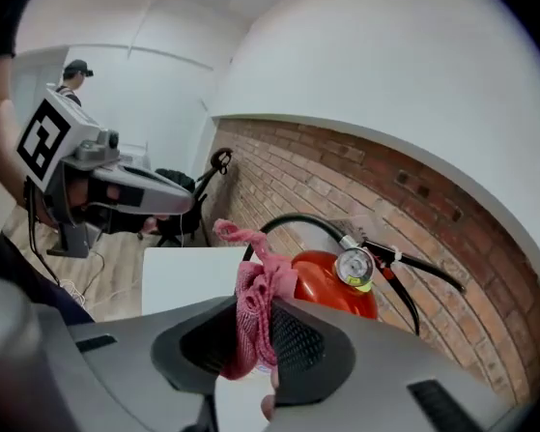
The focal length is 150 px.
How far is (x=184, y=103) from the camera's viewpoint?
151.3cm

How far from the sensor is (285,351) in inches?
2.79

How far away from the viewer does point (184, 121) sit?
1.64 metres

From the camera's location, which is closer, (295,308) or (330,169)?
(295,308)

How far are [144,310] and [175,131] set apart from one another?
222.0 cm

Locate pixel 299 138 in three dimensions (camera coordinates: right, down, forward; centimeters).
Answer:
(16.2, -40.7, 72.3)

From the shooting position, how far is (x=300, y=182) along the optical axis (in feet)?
2.28

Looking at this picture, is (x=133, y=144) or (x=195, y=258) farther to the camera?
(x=133, y=144)

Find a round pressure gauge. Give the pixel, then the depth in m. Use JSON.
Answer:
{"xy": [355, 269], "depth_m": 0.121}

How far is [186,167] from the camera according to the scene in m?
1.98

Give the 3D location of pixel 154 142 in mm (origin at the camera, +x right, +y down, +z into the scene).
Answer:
(-1591, -1065, 1570)

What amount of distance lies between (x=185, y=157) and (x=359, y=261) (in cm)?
240.6

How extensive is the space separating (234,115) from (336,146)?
3.390 ft

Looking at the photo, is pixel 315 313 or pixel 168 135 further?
pixel 168 135

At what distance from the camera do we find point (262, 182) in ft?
3.06

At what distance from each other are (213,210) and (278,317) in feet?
5.33

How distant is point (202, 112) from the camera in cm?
168.1

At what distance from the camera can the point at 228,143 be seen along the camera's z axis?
4.859 ft
